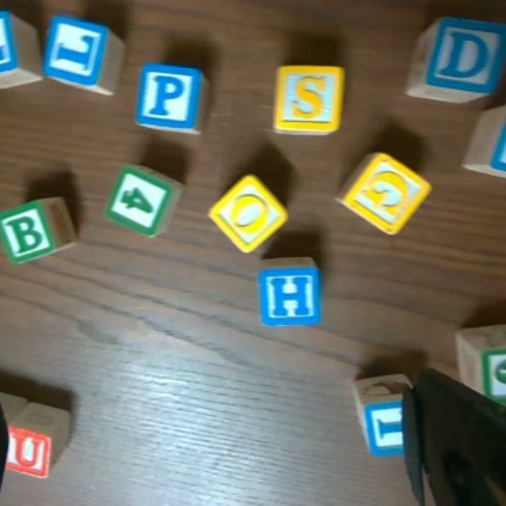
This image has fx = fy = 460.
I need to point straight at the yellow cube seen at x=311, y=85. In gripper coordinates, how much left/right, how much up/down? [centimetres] Shift 5.6 centimetres right and 5.3 centimetres up.
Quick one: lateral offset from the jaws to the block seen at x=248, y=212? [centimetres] Roughly 2.7 centimetres right.
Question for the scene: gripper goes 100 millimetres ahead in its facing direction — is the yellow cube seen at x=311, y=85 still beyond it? yes
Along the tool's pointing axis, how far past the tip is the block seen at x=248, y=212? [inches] Roughly 5.8 inches ahead of the tips.
